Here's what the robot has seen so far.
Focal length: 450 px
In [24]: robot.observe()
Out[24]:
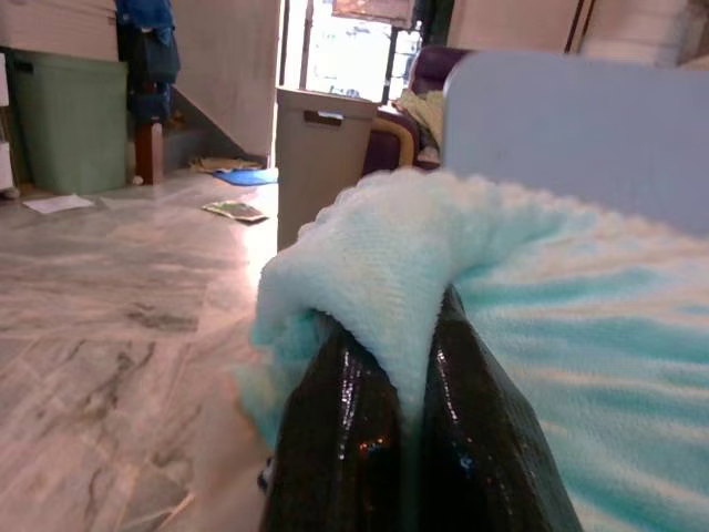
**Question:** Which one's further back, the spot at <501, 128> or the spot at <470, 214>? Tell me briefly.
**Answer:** The spot at <501, 128> is the farther one.

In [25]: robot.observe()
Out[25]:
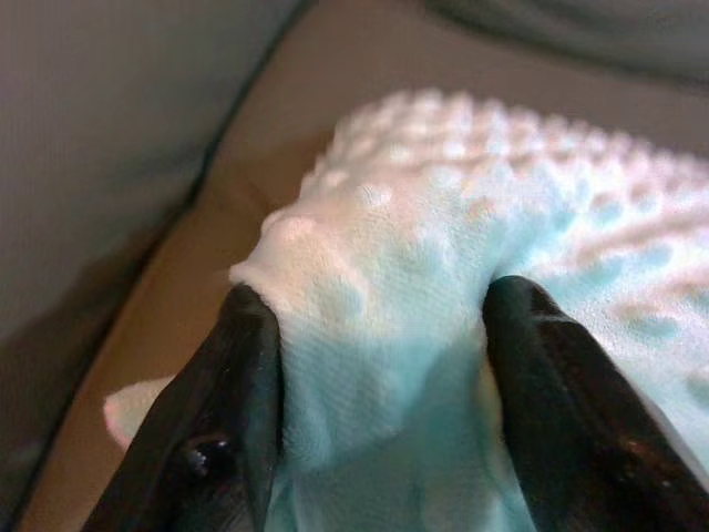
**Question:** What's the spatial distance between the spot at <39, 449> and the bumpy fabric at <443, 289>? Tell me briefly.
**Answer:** About 0.175 metres.

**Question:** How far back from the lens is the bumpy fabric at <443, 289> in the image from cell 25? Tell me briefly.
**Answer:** Roughly 0.087 metres.

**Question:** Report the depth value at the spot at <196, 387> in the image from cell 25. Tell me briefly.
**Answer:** It's 0.066 metres away.

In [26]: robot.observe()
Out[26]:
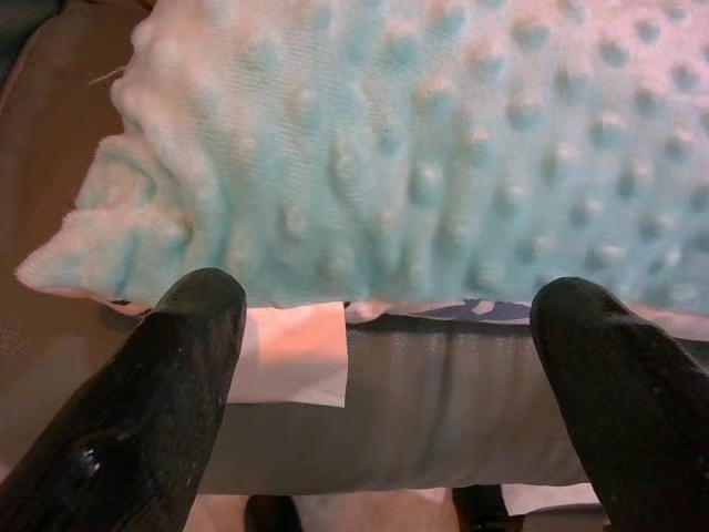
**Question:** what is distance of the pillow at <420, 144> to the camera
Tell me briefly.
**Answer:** Somewhere near 0.124 metres.

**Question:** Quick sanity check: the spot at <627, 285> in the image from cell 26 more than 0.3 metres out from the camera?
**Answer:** no

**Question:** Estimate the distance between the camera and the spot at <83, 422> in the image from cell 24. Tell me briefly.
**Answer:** Roughly 0.802 metres.

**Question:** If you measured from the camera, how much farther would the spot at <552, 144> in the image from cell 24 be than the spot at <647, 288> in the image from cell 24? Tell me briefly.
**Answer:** Around 0.251 metres deeper.

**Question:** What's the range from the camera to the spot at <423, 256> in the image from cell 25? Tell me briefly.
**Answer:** It's about 0.087 metres away.

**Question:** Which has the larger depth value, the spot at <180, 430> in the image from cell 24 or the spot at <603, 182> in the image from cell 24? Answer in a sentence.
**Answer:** The spot at <180, 430> in the image from cell 24, it's more distant.

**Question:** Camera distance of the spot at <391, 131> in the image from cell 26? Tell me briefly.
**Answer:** Its depth is about 0.122 metres.

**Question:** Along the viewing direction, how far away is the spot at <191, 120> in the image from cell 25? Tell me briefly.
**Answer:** Somewhere near 0.236 metres.

